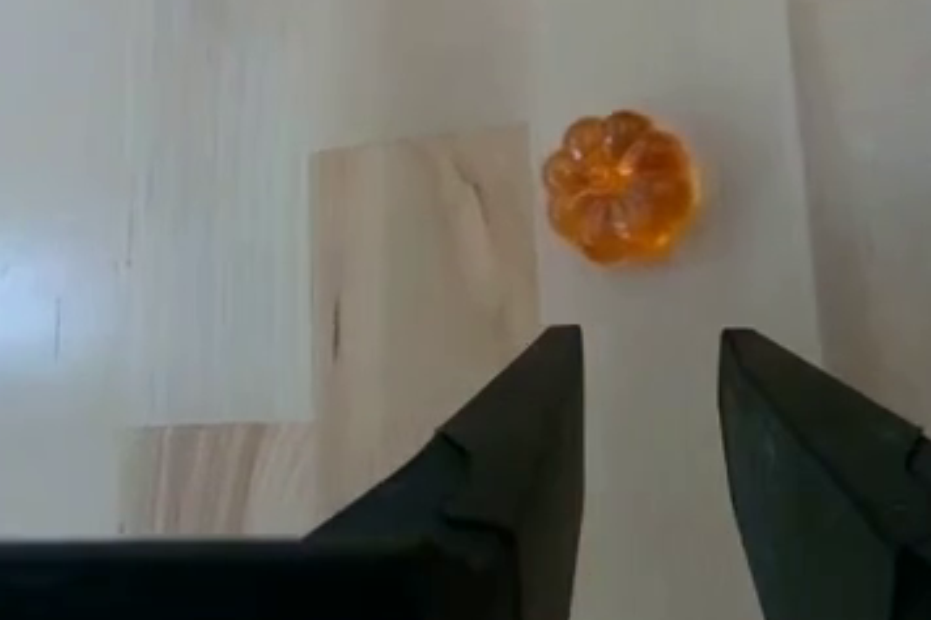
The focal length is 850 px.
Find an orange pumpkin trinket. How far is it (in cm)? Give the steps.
Position in the image: (623, 187)
Edges: (546, 196), (697, 180)
Span in the image = sqrt((697 - 546)^2 + (196 - 180)^2) = 152 px
True span: about 2.3 cm
Depth = focal length * true span / span in the image = 850 * 2.3 / 152 = 12.9 cm
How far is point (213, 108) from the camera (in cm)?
16.2
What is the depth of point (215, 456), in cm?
15.2
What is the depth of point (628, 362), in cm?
13.2
